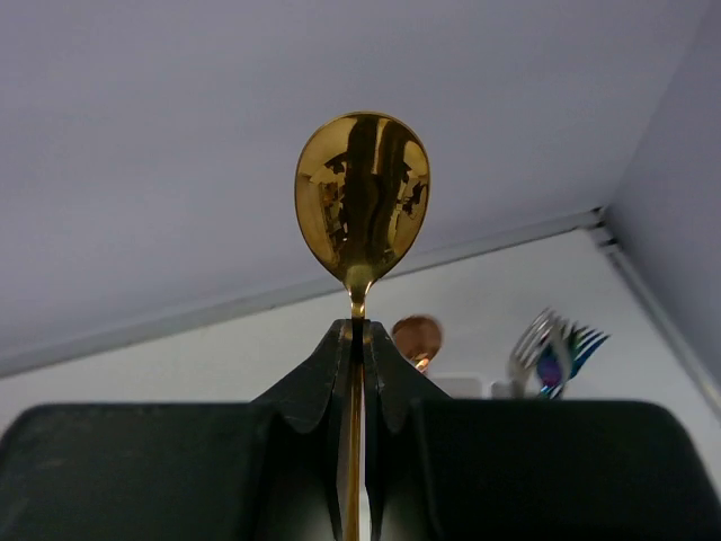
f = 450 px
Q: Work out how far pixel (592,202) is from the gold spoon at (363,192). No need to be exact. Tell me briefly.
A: About 54 centimeters.
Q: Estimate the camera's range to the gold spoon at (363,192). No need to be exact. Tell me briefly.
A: Around 14 centimeters.
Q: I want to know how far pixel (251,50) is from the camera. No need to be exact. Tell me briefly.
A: About 33 centimeters from the camera.
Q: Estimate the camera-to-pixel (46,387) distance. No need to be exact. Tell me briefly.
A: It's about 51 centimeters away.
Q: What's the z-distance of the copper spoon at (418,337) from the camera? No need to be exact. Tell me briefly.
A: 32 centimeters from the camera.
